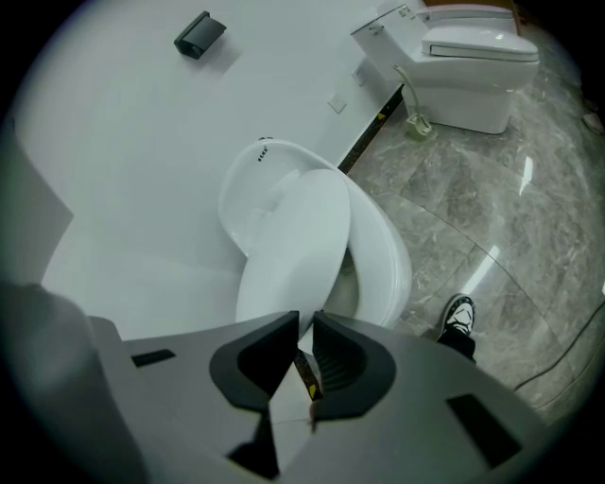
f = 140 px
- distance from camera to point (207, 146) in millimetres? No need to be exact.
- about 490 millimeters
- At what distance from the camera does point (232, 169) appear in millimetres? No need to be exact.
- about 395 millimeters
- Camera distance of point (366, 252) in millimetres? No need to be exact.
- about 235 millimeters
- Of point (216, 262) and point (364, 282), is the latter farther from the camera?
- no
- Please tell me the depth of point (410, 136) as seen from the camera. I need it in millimetres. No need to be exact.
- about 599 millimeters
- Depth reading at point (354, 129) in millimetres? No need to be exact.
- about 712 millimeters
